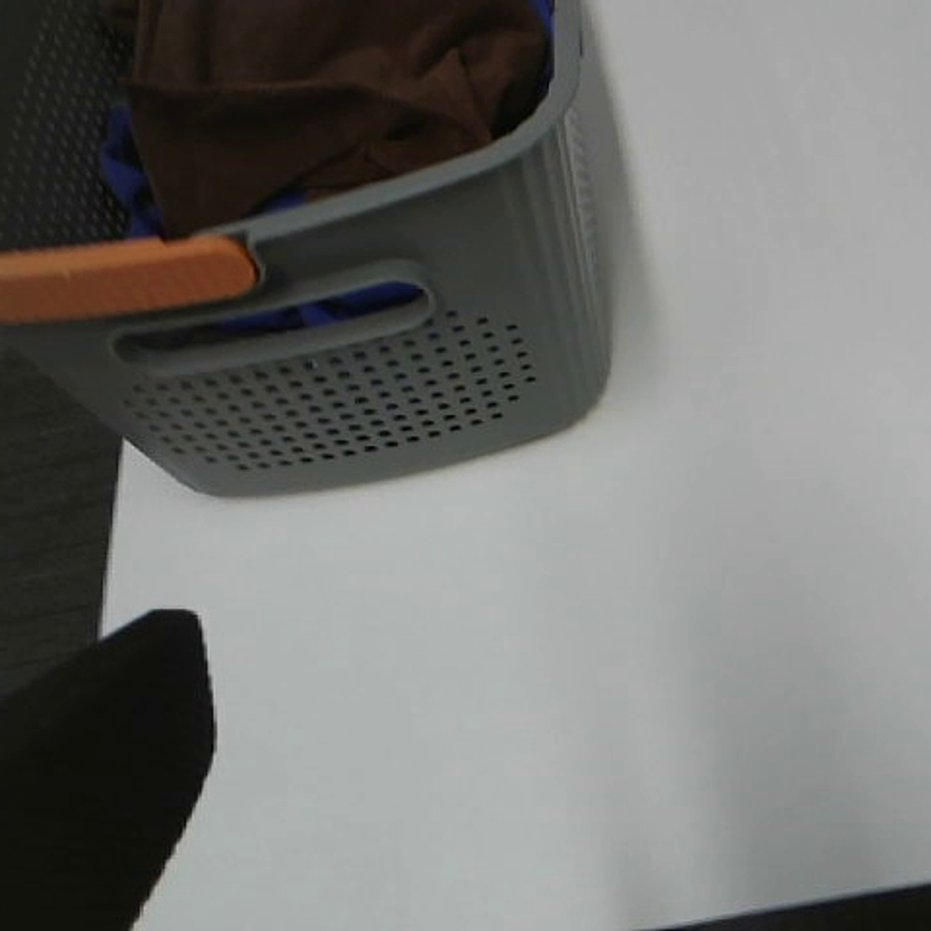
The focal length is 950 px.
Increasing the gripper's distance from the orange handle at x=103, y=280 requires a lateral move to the right.
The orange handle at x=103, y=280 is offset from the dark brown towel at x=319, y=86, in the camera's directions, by 0.034 meters to the left, 0.108 meters down and 0.127 meters back.
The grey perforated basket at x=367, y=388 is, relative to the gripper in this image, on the left.
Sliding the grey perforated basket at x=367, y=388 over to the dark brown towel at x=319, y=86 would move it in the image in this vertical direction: up.
